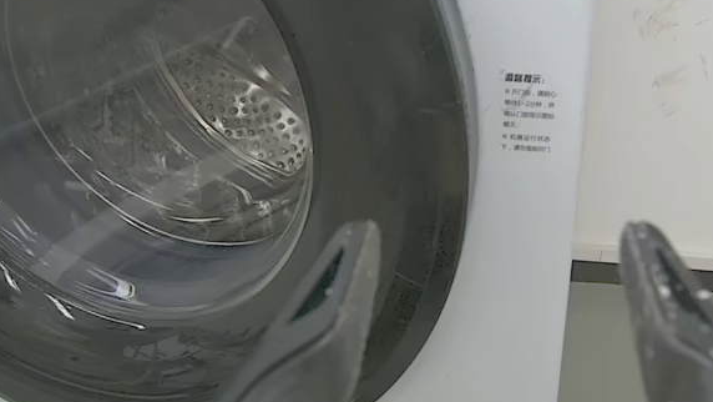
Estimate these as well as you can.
[request] What distance is the point at (343, 66) from the camera at?
[reply] It's roughly 32.9 centimeters from the lens.
[request] So which is further, the point at (704, 122) or the point at (530, 376)?
[reply] The point at (704, 122) is deeper.
[request] What depth does the camera see the point at (14, 106) at?
[reply] 52.4 centimeters.
[request] From the camera's viewpoint, is the point at (320, 343) closer in than the point at (62, 222)? (yes/no)
[reply] Yes
[request] Could you check if the point at (146, 322) is closer to the camera than 72 centimeters? (yes/no)
[reply] Yes
[request] Calculate the distance from the point at (146, 322) to the point at (704, 122).
[reply] About 79.7 centimeters apart.
[request] Please compute the straight-line distance between the point at (343, 66) and the point at (14, 106).
[reply] About 31.7 centimeters.
